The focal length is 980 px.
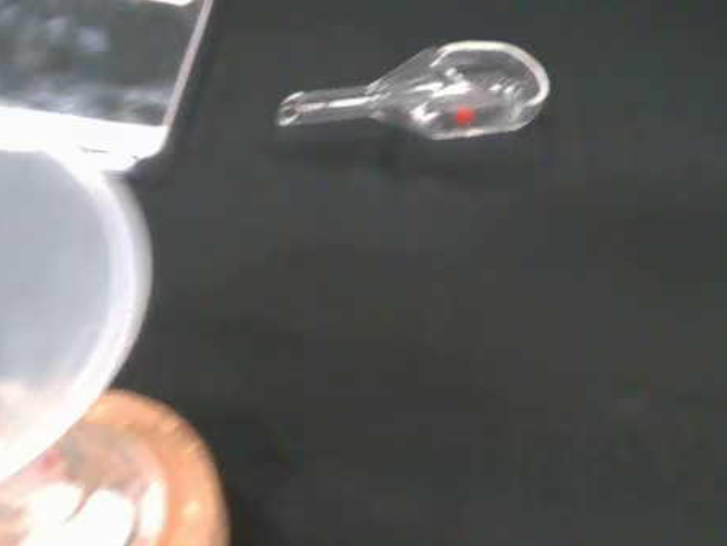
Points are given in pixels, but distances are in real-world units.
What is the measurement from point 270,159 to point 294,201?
22 millimetres

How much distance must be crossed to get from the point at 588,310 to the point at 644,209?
0.177 ft

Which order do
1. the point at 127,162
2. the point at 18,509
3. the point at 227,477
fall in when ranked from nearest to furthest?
the point at 18,509, the point at 227,477, the point at 127,162

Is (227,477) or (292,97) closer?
(227,477)

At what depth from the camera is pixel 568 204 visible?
14.97 inches

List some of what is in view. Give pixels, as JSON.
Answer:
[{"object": "funnel", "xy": [5, 313]}]

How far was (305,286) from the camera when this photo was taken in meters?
0.356

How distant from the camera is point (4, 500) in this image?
27.2 cm

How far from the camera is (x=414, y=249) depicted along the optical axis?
0.367 m

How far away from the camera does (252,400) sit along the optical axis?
1.088ft

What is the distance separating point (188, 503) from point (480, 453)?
0.322 feet

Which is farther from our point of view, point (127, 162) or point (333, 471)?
point (127, 162)

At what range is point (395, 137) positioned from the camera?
0.395m

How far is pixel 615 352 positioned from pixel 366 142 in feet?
0.423

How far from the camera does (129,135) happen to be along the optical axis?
389 millimetres

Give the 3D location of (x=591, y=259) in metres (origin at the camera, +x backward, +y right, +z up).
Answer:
(-0.367, 0.086, 0.005)

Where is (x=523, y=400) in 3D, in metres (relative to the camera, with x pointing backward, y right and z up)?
(-0.335, 0.055, -0.044)

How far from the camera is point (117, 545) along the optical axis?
27.4 centimetres
